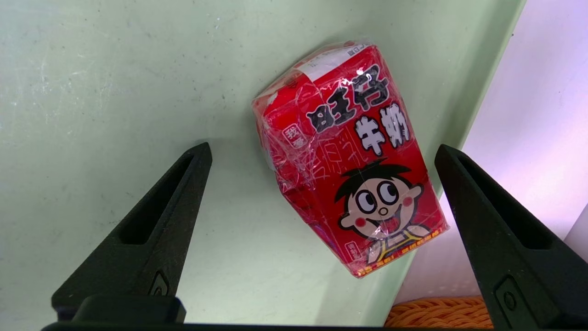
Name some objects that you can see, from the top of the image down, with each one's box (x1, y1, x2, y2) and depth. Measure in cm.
- red milk carton: [253, 41, 448, 277]; 10.9 cm
- orange rope: [384, 296, 493, 329]; 20.5 cm

